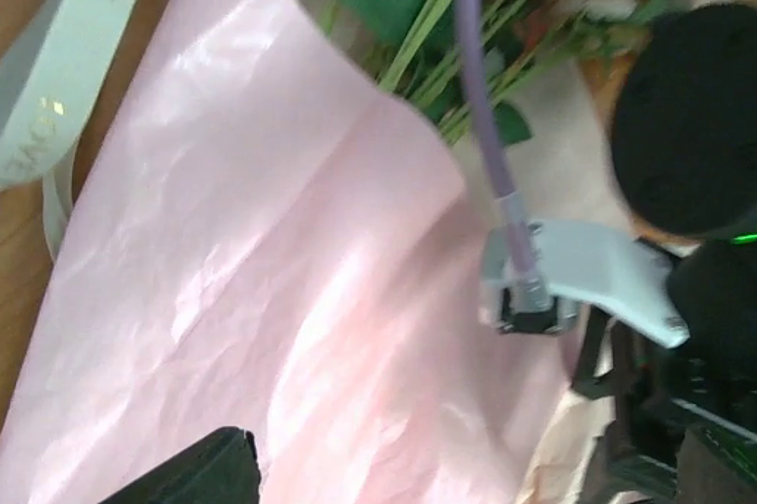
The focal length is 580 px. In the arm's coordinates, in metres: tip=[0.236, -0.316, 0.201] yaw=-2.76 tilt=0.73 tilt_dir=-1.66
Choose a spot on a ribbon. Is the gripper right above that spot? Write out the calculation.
Ribbon: at (49, 77)
Going straight down, the gripper lands at: (312, 404)
Offset right in the image ≈ -0.116 m
Offset up in the image ≈ 0.134 m
Image right, in the arm's axes = (cos(yaw), sin(yaw)) = (cos(-2.76), sin(-2.76)) = (-0.928, -0.372)
Image up, in the arm's axes = (-sin(yaw), cos(yaw)) = (0.372, -0.928)
Move = offset right · image right + offset up · image up = -0.116 · (-0.928, -0.372) + 0.134 · (0.372, -0.928) = (0.157, -0.081) m
Target = tip + move = (0.236, -0.316) + (0.157, -0.081) = (0.393, -0.397) m
Distance to move = √(0.157² + (-0.081)²) = 0.177 m
Lined up (within 0.02 m)? 0.177 ≥ 0.02, so no
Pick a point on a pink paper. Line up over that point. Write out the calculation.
Pink paper: at (265, 271)
Going straight down, the gripper lands at: (312, 404)
Offset right in the image ≈ -0.026 m
Offset up in the image ≈ 0.063 m
Image right, in the arm's axes = (cos(yaw), sin(yaw)) = (cos(-2.76), sin(-2.76)) = (-0.928, -0.372)
Image up, in the arm's axes = (-sin(yaw), cos(yaw)) = (0.372, -0.928)
Move = offset right · image right + offset up · image up = -0.026 · (-0.928, -0.372) + 0.063 · (0.372, -0.928) = (0.048, -0.049) m
Target = tip + move = (0.236, -0.316) + (0.048, -0.049) = (0.284, -0.365) m
Distance to move = √(0.048² + (-0.049)²) = 0.069 m
Lined up before moving (within 0.02 m)? 0.069 ≥ 0.02, so no
